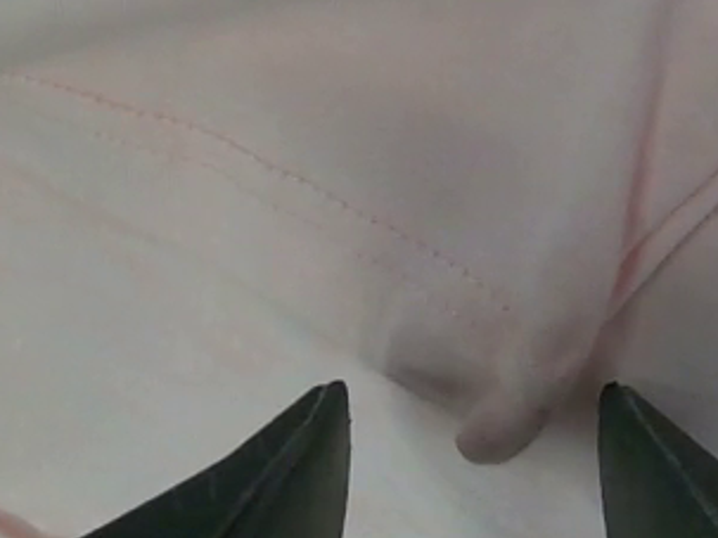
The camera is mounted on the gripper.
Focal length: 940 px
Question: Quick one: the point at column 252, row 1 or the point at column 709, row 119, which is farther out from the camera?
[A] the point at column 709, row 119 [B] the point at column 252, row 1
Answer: B

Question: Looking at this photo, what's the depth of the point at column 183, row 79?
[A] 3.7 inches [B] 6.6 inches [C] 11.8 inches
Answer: B

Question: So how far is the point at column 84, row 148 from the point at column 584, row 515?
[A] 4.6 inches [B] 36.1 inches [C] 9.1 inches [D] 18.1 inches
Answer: A

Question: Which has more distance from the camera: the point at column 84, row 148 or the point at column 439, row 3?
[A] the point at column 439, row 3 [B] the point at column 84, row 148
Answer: B

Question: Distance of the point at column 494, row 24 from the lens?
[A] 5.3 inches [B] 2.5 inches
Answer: A

